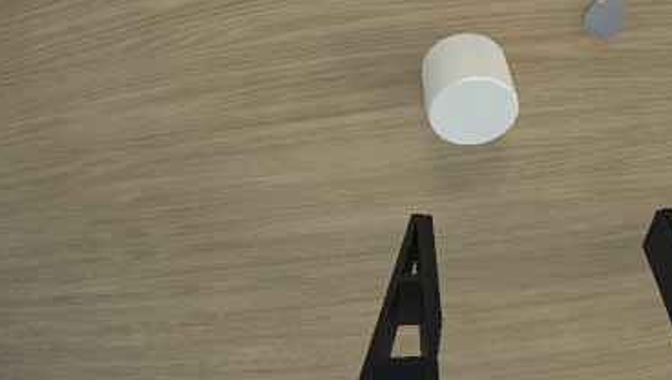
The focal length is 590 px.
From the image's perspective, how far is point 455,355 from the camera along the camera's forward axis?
52.9cm

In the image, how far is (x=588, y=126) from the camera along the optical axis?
0.30 meters

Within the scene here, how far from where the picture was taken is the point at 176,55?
272 millimetres

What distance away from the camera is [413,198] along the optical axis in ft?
1.15

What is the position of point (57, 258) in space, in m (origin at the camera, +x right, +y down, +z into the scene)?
(-0.211, 0.050, 0.410)

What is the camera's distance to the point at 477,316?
47.0 centimetres

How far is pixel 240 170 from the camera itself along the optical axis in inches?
13.18

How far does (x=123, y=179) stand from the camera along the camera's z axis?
1.121 ft

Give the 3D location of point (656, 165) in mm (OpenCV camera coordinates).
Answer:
(195, -16, 324)

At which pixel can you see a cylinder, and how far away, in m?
[468, 90], 0.243 m

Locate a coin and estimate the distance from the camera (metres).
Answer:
[605, 17], 0.245 metres

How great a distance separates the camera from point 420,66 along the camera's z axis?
0.28m
